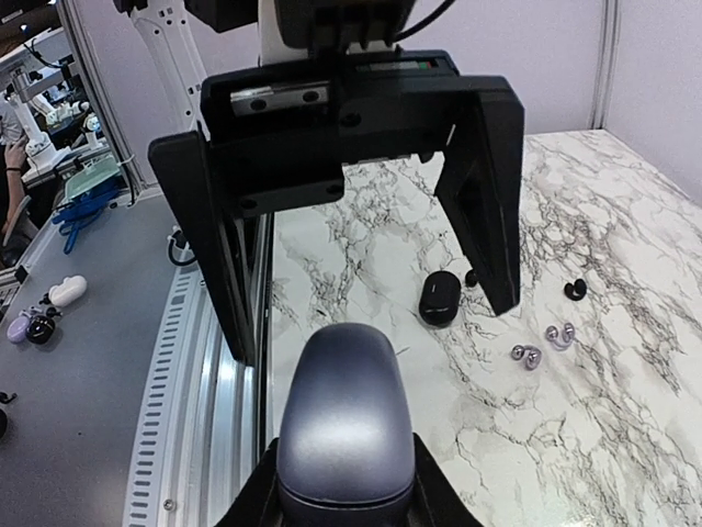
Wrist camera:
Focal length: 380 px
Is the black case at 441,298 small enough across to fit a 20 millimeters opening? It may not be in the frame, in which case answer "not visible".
no

